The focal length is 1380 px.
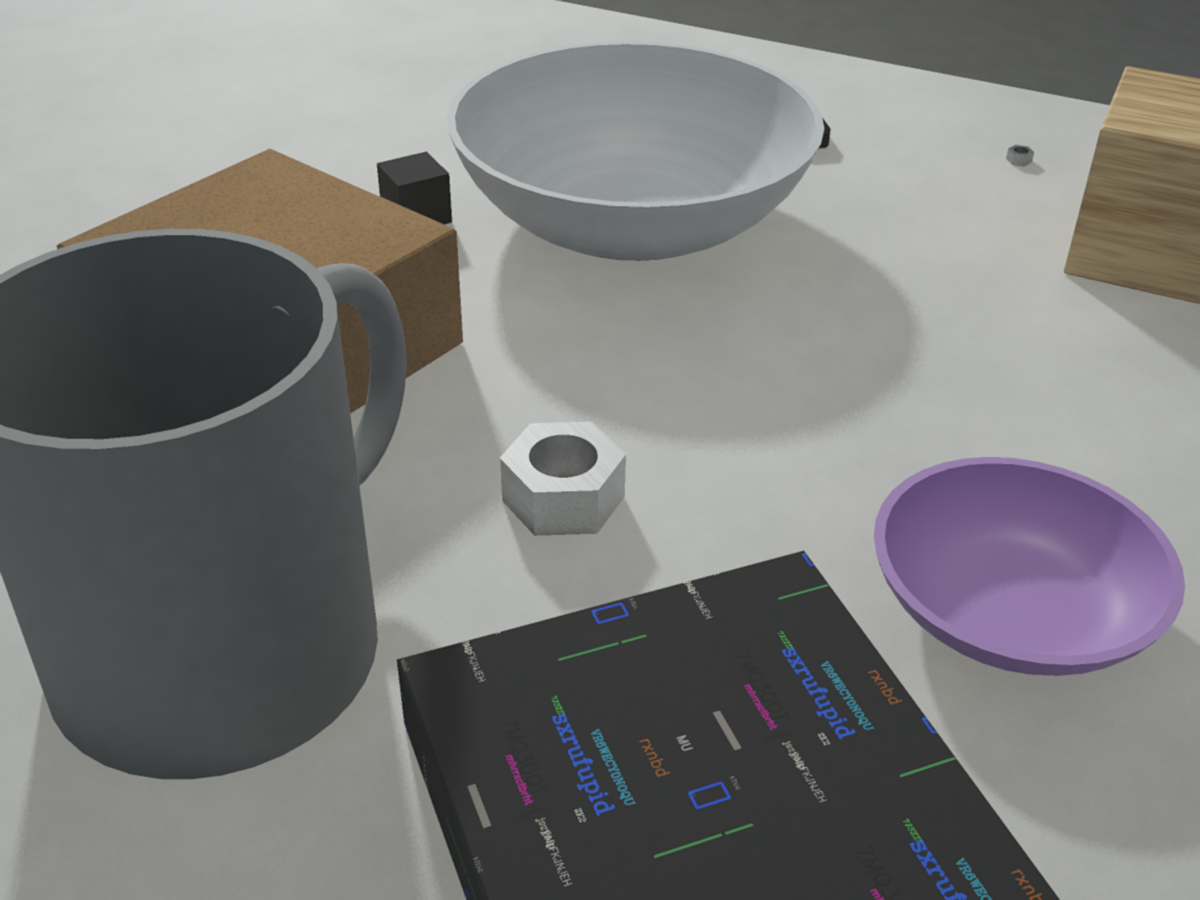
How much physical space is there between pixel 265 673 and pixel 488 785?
0.198 feet

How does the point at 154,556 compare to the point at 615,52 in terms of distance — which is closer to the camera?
the point at 154,556

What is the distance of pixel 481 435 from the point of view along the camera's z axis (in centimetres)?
44.0

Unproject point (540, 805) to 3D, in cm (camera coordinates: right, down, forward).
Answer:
(-1.3, 7.7, 29.8)

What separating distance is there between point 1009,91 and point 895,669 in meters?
0.381

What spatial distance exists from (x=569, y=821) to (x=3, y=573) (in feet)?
0.457

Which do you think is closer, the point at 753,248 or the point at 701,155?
the point at 753,248

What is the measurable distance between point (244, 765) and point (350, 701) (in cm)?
3.1

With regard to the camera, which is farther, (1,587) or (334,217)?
(334,217)

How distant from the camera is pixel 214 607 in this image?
0.302 metres

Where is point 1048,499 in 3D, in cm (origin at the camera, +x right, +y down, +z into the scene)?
(12.9, 1.4, 39.8)

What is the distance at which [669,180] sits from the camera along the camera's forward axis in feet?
1.859

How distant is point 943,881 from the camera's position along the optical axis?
28.5 cm

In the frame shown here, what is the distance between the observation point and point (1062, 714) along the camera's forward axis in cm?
35.3

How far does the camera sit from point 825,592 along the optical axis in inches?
13.79

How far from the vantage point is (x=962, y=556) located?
1.287ft

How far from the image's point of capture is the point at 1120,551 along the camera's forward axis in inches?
15.10
